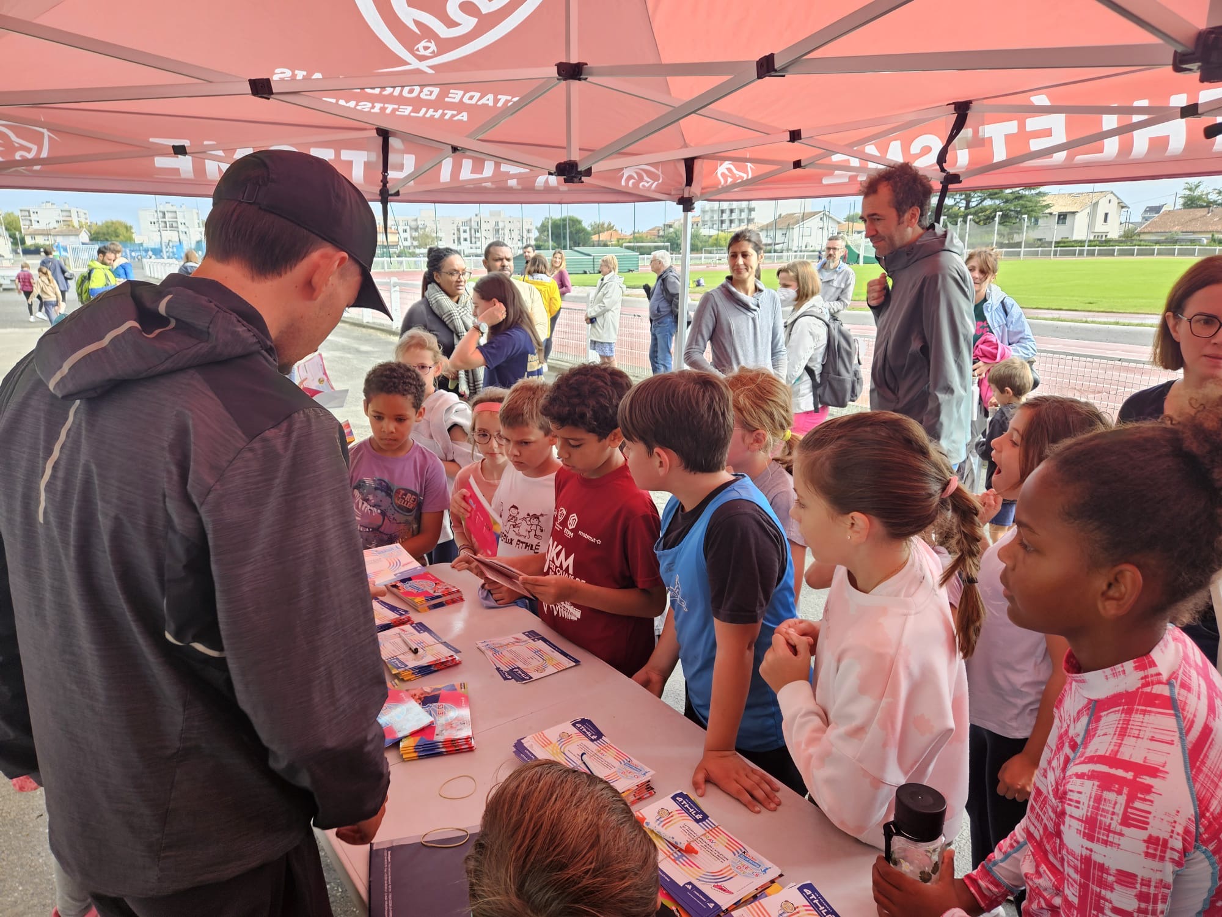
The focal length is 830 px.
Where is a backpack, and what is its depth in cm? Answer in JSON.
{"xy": [837, 365], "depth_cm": 412.1}
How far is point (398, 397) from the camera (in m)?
2.076
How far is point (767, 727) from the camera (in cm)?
140.0
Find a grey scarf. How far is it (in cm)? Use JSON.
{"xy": [456, 325], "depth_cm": 315.5}
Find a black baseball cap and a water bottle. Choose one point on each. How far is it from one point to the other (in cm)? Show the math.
Black baseball cap: at (309, 205), depth ~ 95.1 cm
Water bottle: at (916, 831), depth ~ 94.4 cm
Difference across the image ~ 99.4 cm
Depth difference = 95.1 - 94.4 = 0.7 cm
Straight-line distance = sqrt(difference across the image**2 + depth difference**2) = sqrt(99.4**2 + 0.7**2) = 99.4 cm
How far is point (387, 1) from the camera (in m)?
2.198
